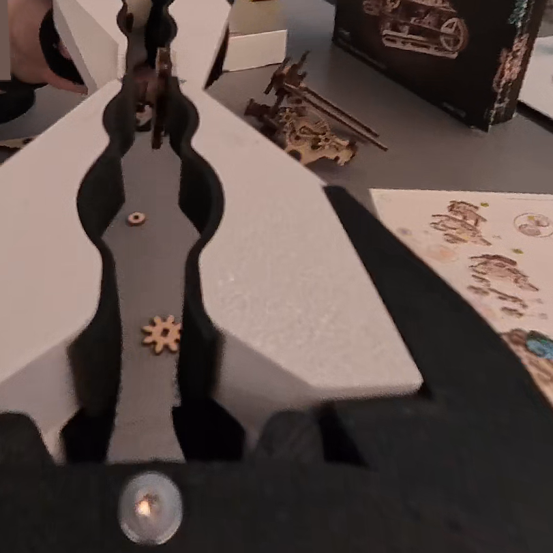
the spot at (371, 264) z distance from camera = 8.7 centimeters
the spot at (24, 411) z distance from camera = 6.8 centimeters
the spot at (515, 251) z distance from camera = 33.4 centimeters
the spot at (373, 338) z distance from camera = 7.8 centimeters
